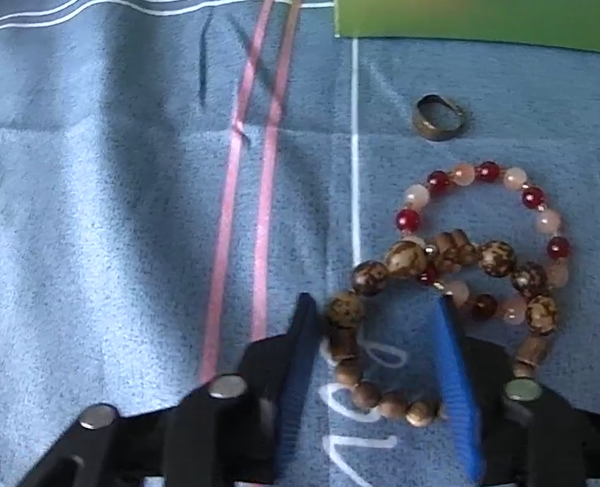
1. How far off is pixel (191,285) from whoever took this picture in cm? No need to be exact.
Around 14 cm.
2. Does pixel (427,209) sit beyond the 8 cm mark from the camera?
Yep.
3. From the viewpoint of this shot, is pixel (544,75) under 32 cm away?
Yep.
4. Which is more close to camera, pixel (138,153) or pixel (110,401)?
Pixel (110,401).
5. What's the camera depth reading for pixel (435,211) in cm? No need to be exact.
Around 14 cm.
6. What is the Euclidean distance between pixel (544,75) and pixel (238,424) in cm? No need to be exact.
Around 18 cm.
7. Let me know whether pixel (238,424) is farther from the camera than 20 cm.
Nope.
8. how far pixel (427,209) from pixel (110,401)
[cm] No need to be exact.
Around 13 cm.
